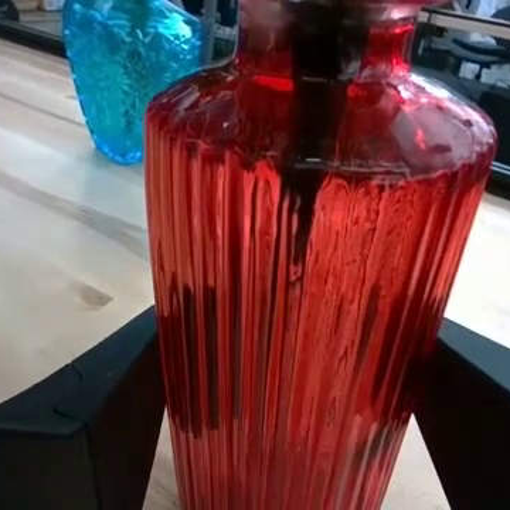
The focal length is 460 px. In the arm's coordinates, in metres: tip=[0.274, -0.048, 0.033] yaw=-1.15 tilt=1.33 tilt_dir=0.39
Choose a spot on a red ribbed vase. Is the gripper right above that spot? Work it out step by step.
Red ribbed vase: at (305, 268)
Going straight down, the gripper lands at: (264, 467)
Error right in the image ≈ -0.008 m, after correcting for the viewing angle (in raw pixels, the point is right of the landing spot)
Error up in the image ≈ -0.030 m, after correcting for the viewing angle (in raw pixels, the point is above the landing spot)
Image right, in the arm's axes = (cos(yaw), sin(yaw)) = (cos(-1.15), sin(-1.15)) = (0.408, -0.913)
Image up, in the arm's axes = (-sin(yaw), cos(yaw)) = (0.913, 0.408)
Move = error right * image right + error up * image up = -0.008 * (0.408, -0.913) + (-0.030) * (0.913, 0.408) = (-0.031, -0.005) m
New position = tip + move = (0.274, -0.048) + (-0.031, -0.005) = (0.243, -0.053) m
Distance to move = sqrt((-0.031)^2 + (-0.005)^2) = 0.031 m
Lined up (within 0.02 m)? 0.031 >= 0.02, so no
